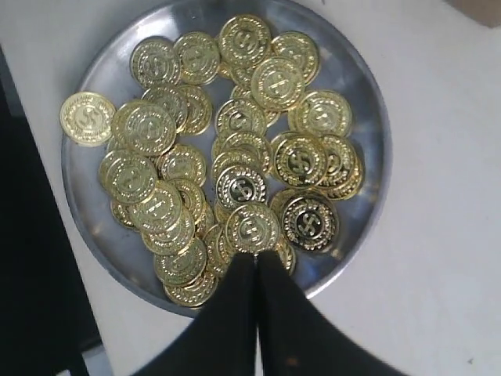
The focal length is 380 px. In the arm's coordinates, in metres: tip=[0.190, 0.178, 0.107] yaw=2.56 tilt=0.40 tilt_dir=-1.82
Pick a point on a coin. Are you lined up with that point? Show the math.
Coin: at (249, 227)
Spot straight below the gripper: (270, 230)
Gap right in the image ≈ -0.013 m
Gap up in the image ≈ 0.001 m
Image right, in the arm's axes = (cos(yaw), sin(yaw)) = (cos(2.56), sin(2.56)) = (-0.836, 0.549)
Image up, in the arm's axes = (-sin(yaw), cos(yaw)) = (-0.549, -0.836)
Move = gap right · image right + gap up · image up = -0.013 · (-0.836, 0.549) + 0.001 · (-0.549, -0.836) = (0.010, -0.008) m
New position = tip + move = (0.190, 0.178) + (0.010, -0.008) = (0.200, 0.170) m
Distance to move = √(0.010² + (-0.008)²) = 0.013 m
Lined up (within 0.02 m)? 0.013 < 0.02, so yes
